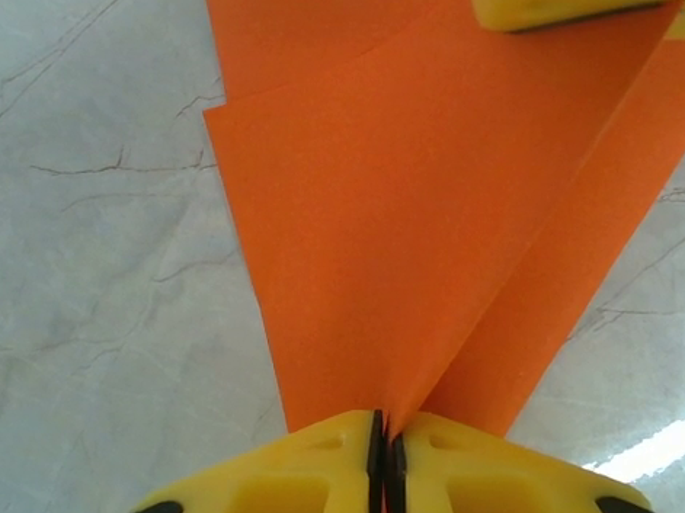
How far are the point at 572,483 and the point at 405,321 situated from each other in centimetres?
3.8

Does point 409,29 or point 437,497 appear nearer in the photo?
point 437,497

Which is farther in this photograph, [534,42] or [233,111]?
[233,111]

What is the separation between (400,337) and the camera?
0.10 metres

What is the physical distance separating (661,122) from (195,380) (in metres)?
0.09

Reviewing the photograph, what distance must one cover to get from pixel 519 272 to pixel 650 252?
0.077 ft

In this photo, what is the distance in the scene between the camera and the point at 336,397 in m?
0.10

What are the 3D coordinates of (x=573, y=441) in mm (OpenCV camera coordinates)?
(39, 31, 96)

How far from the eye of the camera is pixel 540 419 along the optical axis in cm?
9.6

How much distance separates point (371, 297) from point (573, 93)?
0.149 ft

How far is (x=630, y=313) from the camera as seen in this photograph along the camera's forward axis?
95mm

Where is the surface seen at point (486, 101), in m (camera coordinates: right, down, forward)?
(0.022, -0.024, 0.087)

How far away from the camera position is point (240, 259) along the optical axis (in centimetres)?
10.2

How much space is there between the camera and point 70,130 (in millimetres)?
106

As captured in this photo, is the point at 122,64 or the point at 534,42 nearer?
the point at 534,42

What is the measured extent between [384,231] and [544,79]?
3.5 cm

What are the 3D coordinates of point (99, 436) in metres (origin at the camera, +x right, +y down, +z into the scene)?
(-0.043, 0.032, 0.105)

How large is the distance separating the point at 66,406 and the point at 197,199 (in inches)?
1.70

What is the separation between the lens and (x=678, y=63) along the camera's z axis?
0.09 metres

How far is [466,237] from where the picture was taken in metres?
0.09

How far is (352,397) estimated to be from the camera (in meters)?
0.10
